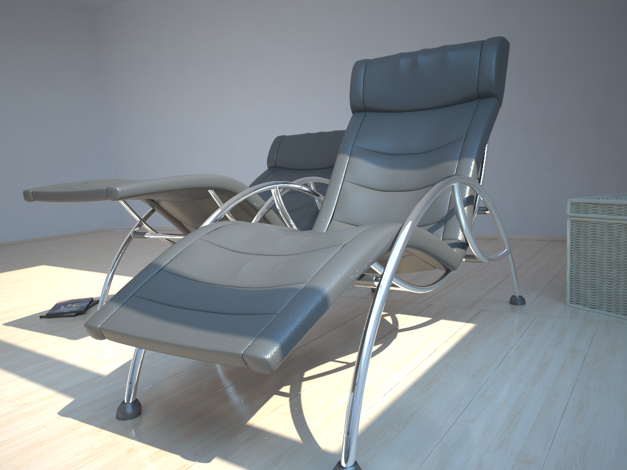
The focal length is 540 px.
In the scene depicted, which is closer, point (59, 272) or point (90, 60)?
point (59, 272)

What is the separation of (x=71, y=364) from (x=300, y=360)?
91 cm

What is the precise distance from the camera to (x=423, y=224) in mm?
2184

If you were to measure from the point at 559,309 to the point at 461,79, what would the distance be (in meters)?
1.15

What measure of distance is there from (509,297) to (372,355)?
1.09 metres

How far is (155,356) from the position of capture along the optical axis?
2.18m

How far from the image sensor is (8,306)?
321 centimetres

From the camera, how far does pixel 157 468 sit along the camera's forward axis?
4.42ft

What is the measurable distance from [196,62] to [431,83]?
4583mm

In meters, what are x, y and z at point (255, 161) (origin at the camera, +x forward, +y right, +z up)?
(6.14, -0.65, 0.83)

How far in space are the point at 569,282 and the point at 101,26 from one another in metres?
6.87

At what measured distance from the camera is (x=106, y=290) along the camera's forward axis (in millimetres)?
2695

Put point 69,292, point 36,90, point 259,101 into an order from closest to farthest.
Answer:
point 69,292 → point 259,101 → point 36,90

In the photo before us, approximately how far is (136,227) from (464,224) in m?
1.73

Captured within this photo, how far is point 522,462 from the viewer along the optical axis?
129 centimetres

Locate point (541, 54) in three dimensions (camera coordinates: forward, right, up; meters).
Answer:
(4.41, 1.85, 1.47)

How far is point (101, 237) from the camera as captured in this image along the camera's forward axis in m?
6.68

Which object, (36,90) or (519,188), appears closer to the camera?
(519,188)

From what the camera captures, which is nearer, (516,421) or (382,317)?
(516,421)

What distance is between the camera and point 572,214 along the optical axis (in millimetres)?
2503

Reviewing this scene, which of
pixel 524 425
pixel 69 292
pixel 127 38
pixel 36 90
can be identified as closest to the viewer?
pixel 524 425

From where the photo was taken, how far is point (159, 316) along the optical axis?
138cm

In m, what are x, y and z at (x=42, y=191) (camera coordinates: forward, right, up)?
(2.19, -1.09, 0.18)
